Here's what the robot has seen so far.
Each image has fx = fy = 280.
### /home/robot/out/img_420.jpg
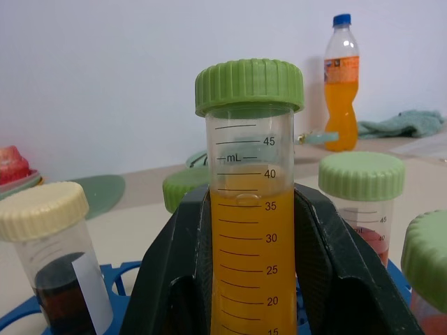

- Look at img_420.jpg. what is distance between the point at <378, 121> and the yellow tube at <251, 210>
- 67.6 cm
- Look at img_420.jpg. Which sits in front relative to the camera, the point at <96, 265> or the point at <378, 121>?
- the point at <96, 265>
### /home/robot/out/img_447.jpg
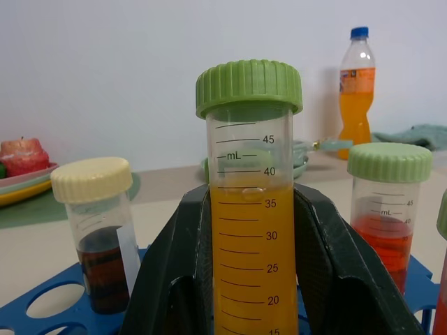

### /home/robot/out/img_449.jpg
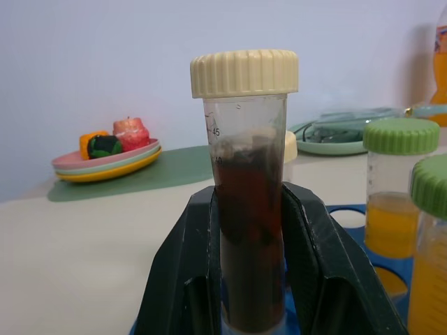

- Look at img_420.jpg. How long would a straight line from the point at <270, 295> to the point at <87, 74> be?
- 53.8 cm
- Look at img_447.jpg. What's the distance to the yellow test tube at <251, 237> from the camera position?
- 8.8 cm
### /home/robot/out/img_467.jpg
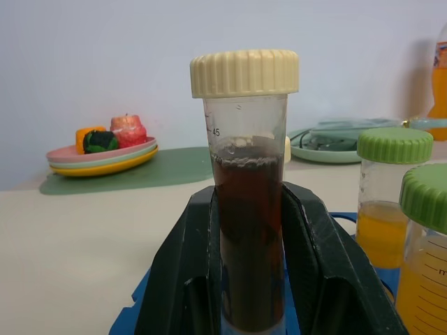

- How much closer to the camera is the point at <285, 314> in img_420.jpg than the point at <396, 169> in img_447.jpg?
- 2.9 cm
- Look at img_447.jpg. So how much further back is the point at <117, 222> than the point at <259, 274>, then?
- 4.6 cm
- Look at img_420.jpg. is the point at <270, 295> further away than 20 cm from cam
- nope
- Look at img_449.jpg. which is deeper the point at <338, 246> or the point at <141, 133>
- the point at <141, 133>
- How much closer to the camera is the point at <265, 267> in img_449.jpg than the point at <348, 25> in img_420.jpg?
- 41.5 cm
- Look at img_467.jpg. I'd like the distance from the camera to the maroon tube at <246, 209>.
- 8.8 cm
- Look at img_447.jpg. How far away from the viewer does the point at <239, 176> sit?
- 8.9 cm
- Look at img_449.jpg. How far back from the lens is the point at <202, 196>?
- 8.7 cm
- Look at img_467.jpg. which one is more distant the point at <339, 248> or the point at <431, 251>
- the point at <431, 251>
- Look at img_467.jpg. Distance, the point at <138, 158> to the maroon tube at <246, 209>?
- 44.7 cm
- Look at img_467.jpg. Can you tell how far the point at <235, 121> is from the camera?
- 8.3 cm
